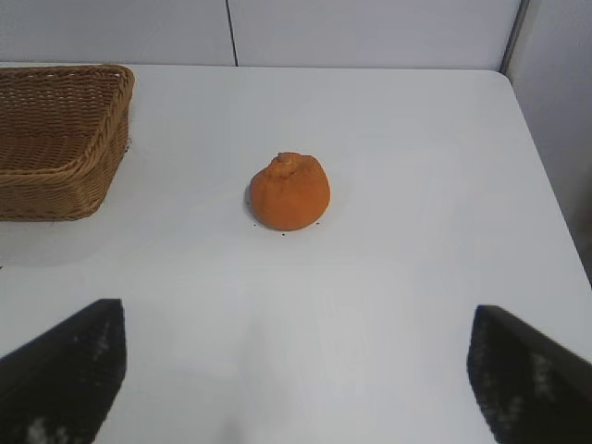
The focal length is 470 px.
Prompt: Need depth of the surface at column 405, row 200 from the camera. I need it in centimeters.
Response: 51 cm

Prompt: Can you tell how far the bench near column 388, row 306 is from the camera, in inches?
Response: 16 in

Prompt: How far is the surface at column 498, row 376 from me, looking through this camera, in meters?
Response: 0.11 m

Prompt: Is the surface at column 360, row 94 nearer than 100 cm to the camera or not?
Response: yes

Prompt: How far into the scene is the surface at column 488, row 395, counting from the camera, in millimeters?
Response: 112 mm

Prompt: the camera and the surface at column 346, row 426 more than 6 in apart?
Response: yes

